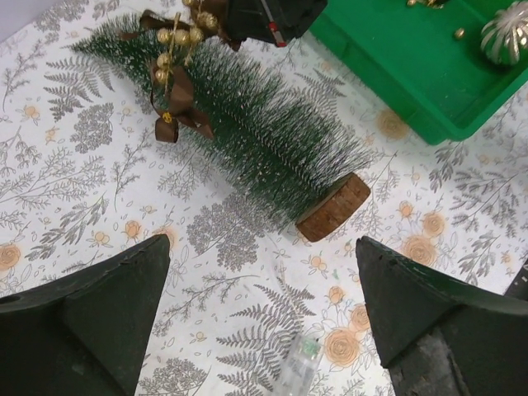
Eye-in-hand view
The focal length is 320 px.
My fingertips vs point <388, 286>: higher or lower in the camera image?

higher

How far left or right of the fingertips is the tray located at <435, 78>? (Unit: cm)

right by 24cm

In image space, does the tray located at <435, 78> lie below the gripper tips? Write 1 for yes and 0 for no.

0

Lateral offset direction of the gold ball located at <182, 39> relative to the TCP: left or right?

left

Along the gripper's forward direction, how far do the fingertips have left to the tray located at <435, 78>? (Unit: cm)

34cm

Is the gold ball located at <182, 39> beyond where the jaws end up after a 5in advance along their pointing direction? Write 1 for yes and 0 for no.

1

